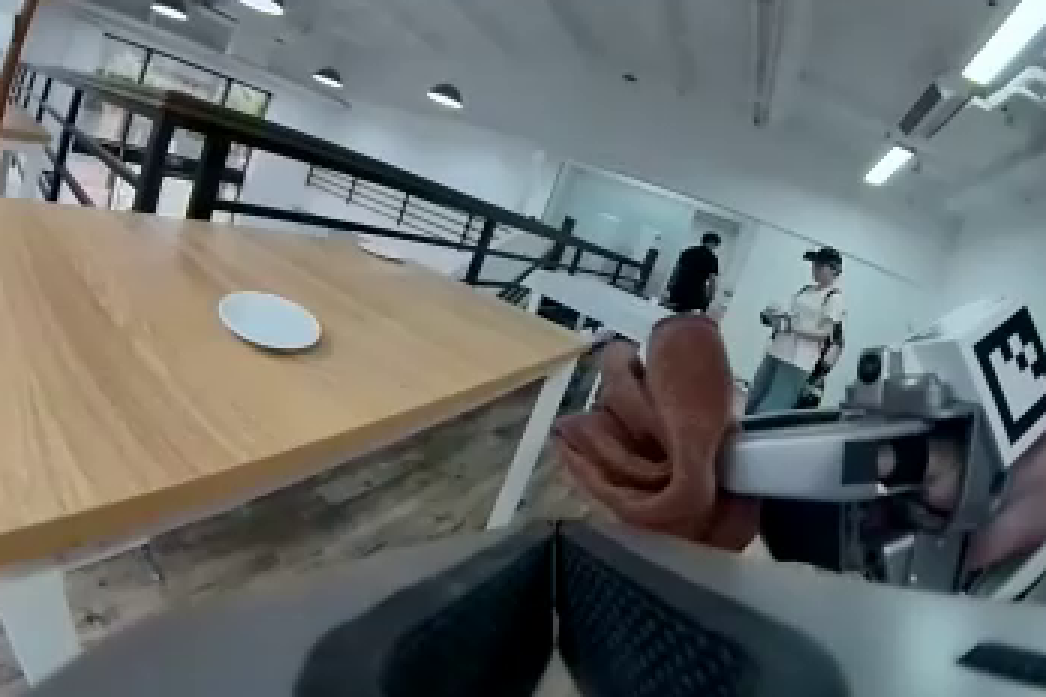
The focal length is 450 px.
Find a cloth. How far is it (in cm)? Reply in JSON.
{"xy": [641, 452], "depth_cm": 16.6}
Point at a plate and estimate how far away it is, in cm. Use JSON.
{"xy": [275, 322], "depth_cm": 52.8}
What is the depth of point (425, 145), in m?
6.075
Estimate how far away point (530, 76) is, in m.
5.815
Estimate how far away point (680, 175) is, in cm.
546.5
